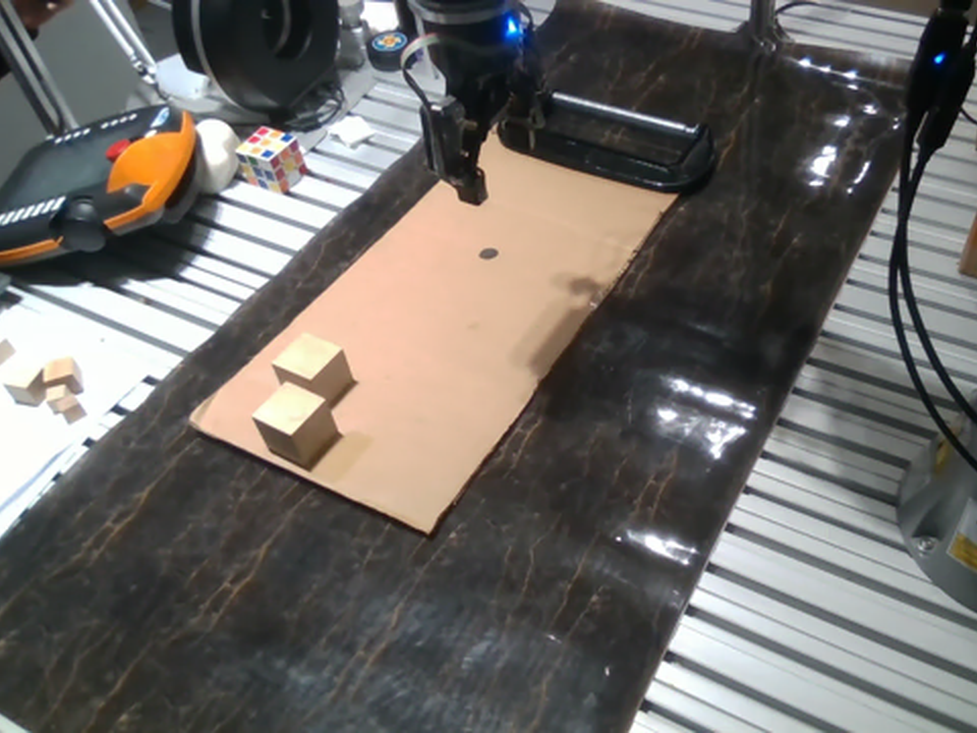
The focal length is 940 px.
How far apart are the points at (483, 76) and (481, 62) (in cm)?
1.2
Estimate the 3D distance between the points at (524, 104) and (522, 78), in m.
0.036
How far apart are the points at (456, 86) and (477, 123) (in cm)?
3.6
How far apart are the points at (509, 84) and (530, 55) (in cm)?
4.7
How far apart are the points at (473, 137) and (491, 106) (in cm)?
2.9
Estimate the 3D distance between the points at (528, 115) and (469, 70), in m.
0.116
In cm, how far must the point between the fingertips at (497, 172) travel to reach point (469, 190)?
5.5
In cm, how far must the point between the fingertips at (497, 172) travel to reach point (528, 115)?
5.7
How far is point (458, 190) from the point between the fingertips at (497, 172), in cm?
5.8
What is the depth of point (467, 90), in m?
0.740
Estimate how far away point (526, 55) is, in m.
0.804
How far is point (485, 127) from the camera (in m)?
0.769
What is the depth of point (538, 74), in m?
0.826
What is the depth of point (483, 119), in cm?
76.2
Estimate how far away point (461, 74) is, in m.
0.728
